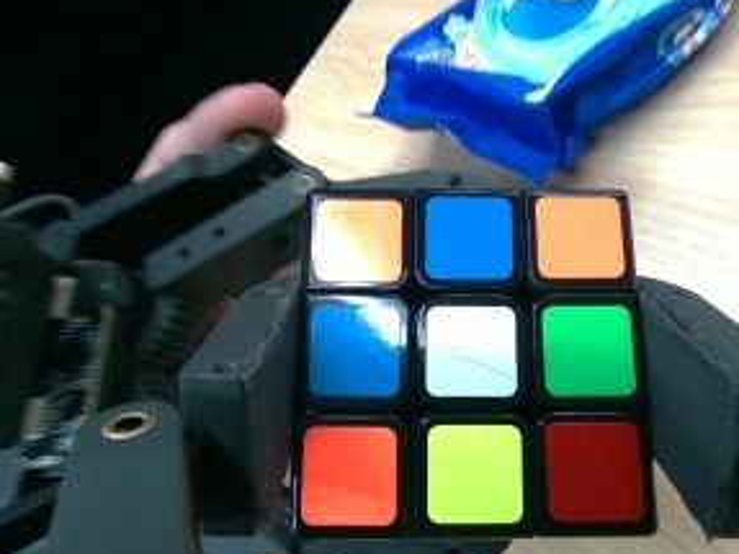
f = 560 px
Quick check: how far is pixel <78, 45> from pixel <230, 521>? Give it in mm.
About 626 millimeters.
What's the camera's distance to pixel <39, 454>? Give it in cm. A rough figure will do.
About 13 centimeters.
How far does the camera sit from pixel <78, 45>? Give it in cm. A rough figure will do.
About 57 centimeters.
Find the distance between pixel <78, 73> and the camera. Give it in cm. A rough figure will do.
About 58 centimeters.
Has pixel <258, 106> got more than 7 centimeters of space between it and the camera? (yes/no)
Yes.
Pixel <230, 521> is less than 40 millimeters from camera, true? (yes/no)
No.
